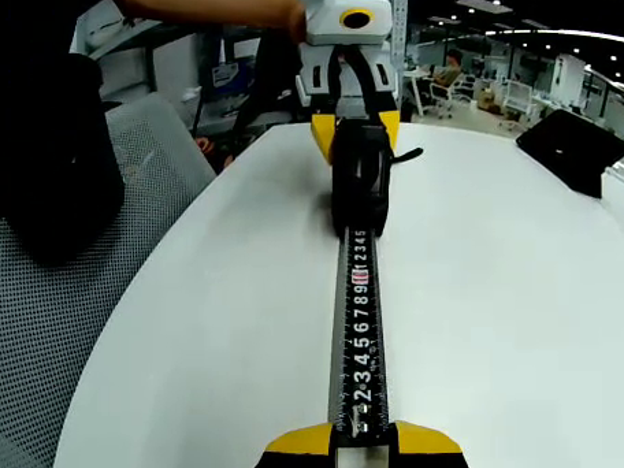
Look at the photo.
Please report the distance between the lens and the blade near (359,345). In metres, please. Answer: 0.139 m.
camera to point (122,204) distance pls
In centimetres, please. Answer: Depth: 24.7 cm.
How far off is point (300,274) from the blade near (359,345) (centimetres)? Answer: Around 8.1 cm.
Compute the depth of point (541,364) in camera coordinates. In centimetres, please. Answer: That's 12.1 cm.
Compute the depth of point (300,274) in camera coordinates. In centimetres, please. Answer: I'd say 20.8 cm.
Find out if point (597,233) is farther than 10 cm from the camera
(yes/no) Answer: yes
